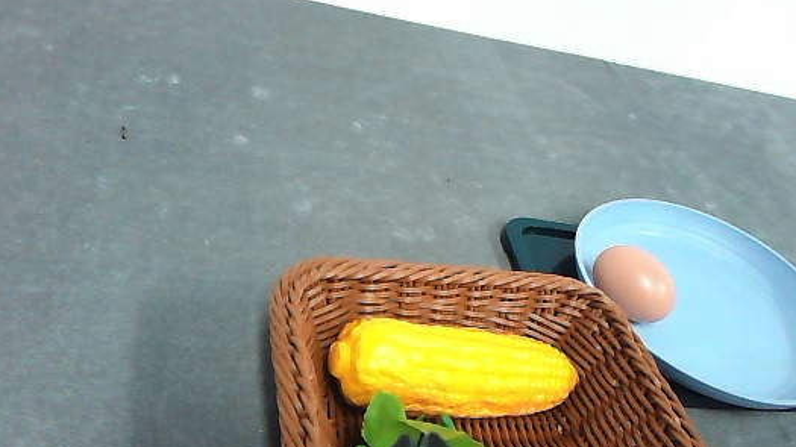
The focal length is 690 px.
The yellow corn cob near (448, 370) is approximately 4.2cm in width.
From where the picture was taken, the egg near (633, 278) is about 46.1cm away.
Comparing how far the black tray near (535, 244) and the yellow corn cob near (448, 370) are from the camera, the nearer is the yellow corn cob.
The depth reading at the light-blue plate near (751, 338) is 51.1cm.
